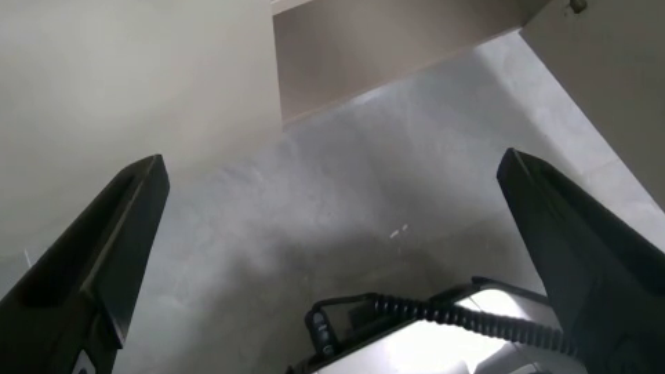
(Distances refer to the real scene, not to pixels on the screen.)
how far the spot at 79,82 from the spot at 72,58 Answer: roughly 3 cm
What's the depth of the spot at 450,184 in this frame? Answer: Roughly 72 cm.
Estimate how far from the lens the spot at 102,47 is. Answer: It's about 24 cm away.
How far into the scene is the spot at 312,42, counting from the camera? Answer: 59 cm from the camera.
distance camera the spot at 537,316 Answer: That's 48 cm.
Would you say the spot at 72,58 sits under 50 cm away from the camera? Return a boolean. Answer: true
